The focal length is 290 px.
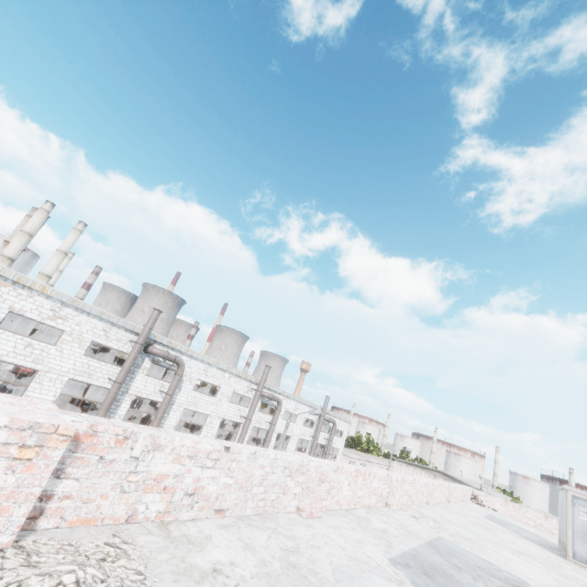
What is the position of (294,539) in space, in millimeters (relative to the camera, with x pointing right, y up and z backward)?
(18, -3204, -3818)

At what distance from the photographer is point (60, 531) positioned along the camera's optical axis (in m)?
2.37

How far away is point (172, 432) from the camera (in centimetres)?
336

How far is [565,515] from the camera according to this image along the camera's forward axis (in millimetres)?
10789

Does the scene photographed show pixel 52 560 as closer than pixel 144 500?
Yes

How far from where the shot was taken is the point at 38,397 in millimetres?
17328

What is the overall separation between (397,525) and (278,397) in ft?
87.3

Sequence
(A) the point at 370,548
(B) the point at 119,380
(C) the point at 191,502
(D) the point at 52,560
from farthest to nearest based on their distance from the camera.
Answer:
(B) the point at 119,380, (A) the point at 370,548, (C) the point at 191,502, (D) the point at 52,560

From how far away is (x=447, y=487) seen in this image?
45.9ft

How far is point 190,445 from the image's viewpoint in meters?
3.30

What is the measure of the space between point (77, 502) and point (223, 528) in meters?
1.68

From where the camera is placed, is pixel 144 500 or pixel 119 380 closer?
pixel 144 500

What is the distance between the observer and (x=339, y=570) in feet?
11.3

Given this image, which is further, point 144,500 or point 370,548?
point 370,548

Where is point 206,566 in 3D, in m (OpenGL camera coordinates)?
(-0.77, -2.43, -2.61)

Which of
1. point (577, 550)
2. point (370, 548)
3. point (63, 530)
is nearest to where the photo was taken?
point (63, 530)

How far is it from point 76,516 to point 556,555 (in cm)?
1548

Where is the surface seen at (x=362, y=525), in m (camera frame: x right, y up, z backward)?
(1.31, -4.37, -5.54)

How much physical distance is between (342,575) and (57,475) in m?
3.17

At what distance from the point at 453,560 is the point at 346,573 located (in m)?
3.47

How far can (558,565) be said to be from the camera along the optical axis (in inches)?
340

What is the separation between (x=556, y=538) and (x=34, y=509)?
79.6 feet

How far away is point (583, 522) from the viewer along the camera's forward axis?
10297 millimetres
